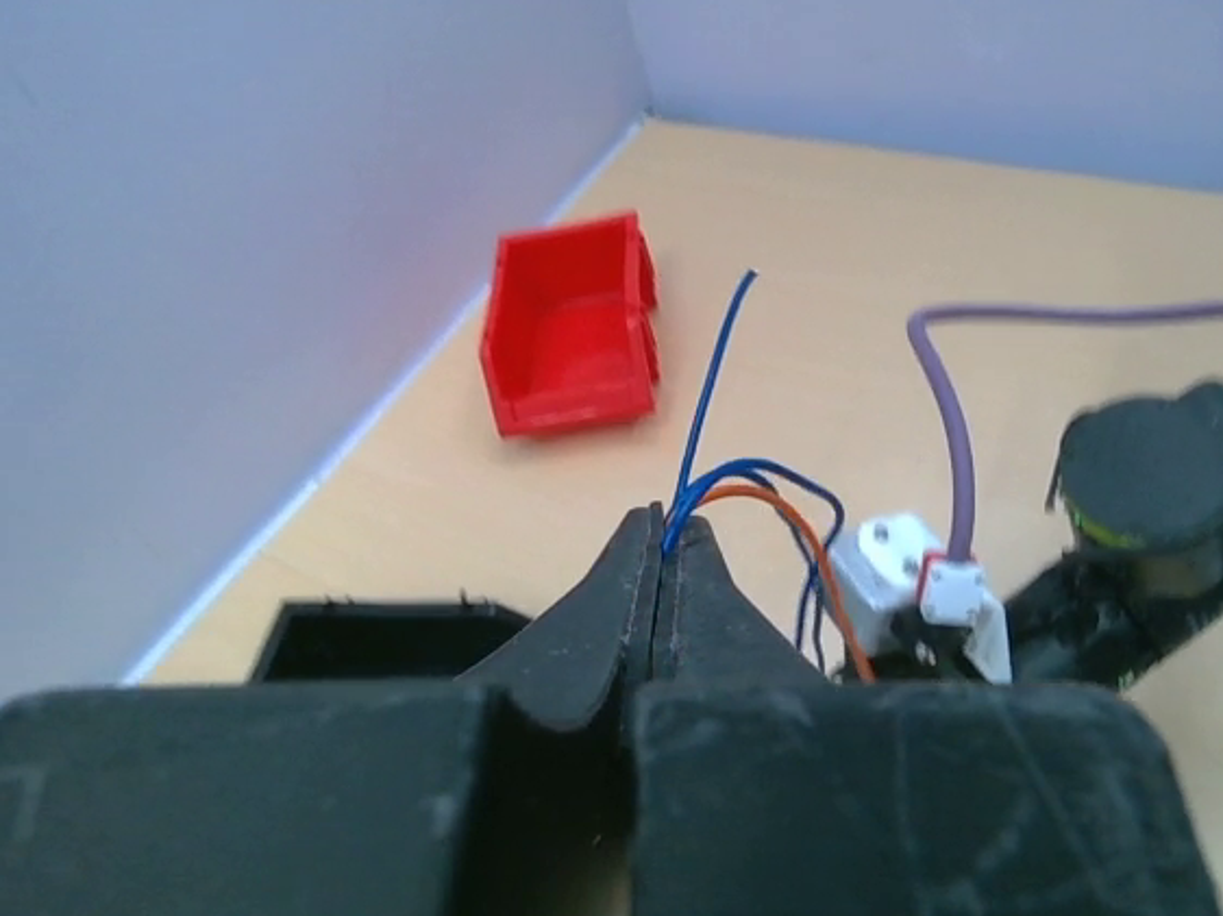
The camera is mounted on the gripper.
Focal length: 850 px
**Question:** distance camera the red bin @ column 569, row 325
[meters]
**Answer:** 0.740 m from the camera.

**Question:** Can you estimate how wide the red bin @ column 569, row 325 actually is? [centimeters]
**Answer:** About 12.7 cm.

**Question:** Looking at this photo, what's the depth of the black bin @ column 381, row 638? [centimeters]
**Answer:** About 51.6 cm from the camera.

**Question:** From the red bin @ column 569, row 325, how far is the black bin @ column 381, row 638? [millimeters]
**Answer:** Around 323 mm, point to point.

